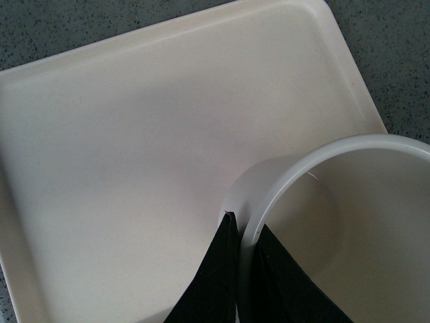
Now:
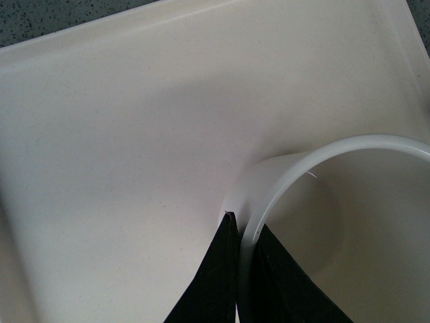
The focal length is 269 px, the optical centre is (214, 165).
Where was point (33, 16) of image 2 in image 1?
[38, 42]
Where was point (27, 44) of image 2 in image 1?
[34, 64]
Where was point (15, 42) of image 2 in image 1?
[23, 62]
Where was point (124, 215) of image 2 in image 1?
[114, 201]
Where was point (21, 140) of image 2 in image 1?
[28, 141]
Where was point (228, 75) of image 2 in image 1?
[198, 85]
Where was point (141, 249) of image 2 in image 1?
[128, 228]
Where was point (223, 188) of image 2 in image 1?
[196, 176]
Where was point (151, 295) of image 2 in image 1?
[137, 266]
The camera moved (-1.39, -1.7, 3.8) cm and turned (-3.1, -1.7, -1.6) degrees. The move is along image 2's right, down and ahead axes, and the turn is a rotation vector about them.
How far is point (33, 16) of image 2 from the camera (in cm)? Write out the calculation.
Match in image 1: (38, 42)
Lens distortion: small
Without the rotation = (38, 42) rotated by (3.1, 1.7, 1.6) degrees = (48, 22)
Disparity in x = 48 − 33 = 15 px
Pixels from centre = 48 − 214 = -166 px
Depth = (focal length × move right − pixels from centre × move ahead) / disparity = (269 × (-1.39) − (-166) × 3.8) / 15 = (-373.91 − (-630.8)) / 15 = 256.89 / 15 = 17.1 cm
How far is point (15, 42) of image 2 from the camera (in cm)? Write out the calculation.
Match in image 1: (23, 62)
Lens distortion: small
Without the rotation = (23, 62) rotated by (3.1, 1.7, 1.6) degrees = (34, 42)
Disparity in x = 34 − 15 = 19 px
Pixels from centre = 34 − 214 = -180 px
Depth = (focal length × move right − pixels from centre × move ahead) / disparity = (269 × (-1.39) − (-180) × 3.8) / 19 = (-373.91 − (-684)) / 19 = 310.09 / 19 = 16.3 cm
